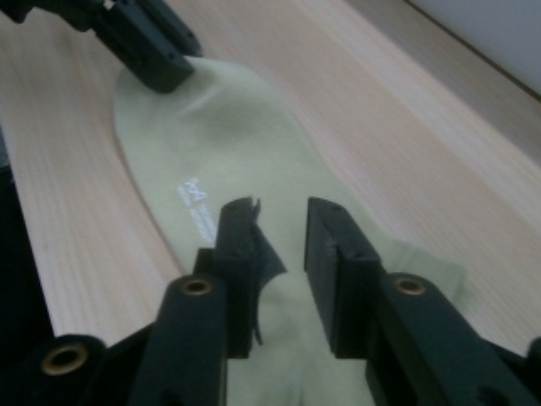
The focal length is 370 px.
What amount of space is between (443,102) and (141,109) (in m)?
0.159

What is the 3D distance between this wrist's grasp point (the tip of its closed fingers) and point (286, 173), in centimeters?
6.4

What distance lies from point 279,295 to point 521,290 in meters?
0.094

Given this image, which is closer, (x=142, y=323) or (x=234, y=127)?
(x=142, y=323)

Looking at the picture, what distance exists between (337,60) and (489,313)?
0.486 ft

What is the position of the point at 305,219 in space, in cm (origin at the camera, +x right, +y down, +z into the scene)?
(1.5, 0.7, 16.1)

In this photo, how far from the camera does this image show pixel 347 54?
0.214m

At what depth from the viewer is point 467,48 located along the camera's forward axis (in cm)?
21.6

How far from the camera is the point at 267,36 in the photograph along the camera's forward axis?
222 mm

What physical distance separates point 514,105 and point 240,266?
195mm

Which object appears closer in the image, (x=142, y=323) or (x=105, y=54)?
(x=142, y=323)

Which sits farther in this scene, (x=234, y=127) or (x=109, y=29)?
(x=234, y=127)

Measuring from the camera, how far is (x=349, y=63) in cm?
21.1

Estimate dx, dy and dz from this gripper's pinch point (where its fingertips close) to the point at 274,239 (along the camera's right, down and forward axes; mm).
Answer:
(0, 9, 43)

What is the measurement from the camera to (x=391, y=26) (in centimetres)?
22.7

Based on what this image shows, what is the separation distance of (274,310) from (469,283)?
0.077 metres

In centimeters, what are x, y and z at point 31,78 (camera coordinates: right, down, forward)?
(-14.0, -7.3, 20.5)

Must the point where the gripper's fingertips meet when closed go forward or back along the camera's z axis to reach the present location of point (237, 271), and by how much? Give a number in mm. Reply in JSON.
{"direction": "back", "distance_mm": 50}

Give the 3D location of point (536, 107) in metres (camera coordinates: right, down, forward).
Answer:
(0.135, -0.049, 0.195)

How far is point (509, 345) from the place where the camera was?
138 millimetres

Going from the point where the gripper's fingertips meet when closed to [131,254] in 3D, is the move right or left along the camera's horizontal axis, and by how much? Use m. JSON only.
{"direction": "left", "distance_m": 0.061}

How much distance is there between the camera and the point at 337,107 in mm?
194

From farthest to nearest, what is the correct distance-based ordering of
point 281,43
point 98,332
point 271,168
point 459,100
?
1. point 281,43
2. point 459,100
3. point 271,168
4. point 98,332

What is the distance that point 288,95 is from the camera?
0.651ft

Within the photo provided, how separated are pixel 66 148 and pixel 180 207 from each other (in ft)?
0.234

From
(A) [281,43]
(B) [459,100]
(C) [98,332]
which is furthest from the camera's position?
(A) [281,43]

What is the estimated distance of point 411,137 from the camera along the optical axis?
18.5 cm
